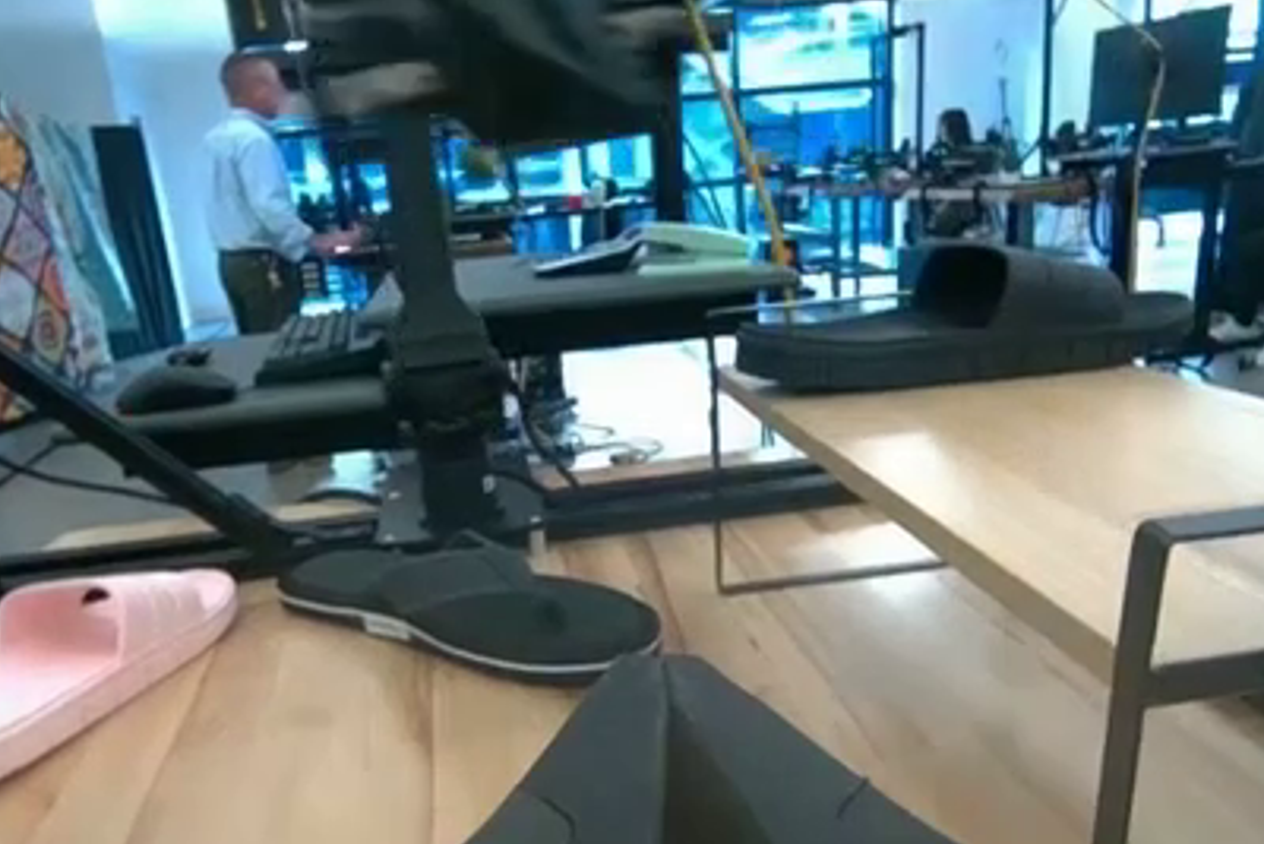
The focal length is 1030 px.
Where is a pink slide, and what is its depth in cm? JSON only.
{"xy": [93, 636], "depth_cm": 59.2}
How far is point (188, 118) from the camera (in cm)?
431.1
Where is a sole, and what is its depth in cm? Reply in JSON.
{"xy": [380, 627], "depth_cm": 63.5}
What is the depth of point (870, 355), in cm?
49.9
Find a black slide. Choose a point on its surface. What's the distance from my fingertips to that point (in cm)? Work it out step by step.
Where the fingertips would meet: pixel (673, 686), depth ≈ 10.9 cm
Black slide: pixel (541, 630), depth ≈ 57.9 cm
Ahead = object depth − fingertip depth = 57.9 − 10.9 = 47.0 cm
Right of the fingertips ≈ -2.8 cm
Down from the fingertips ≈ 4.9 cm
Straight-line distance = √(ahead² + right² + down²) = √(47.0² + (-2.8)² + 4.9²) = 47.3 cm
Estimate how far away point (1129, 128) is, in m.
3.593
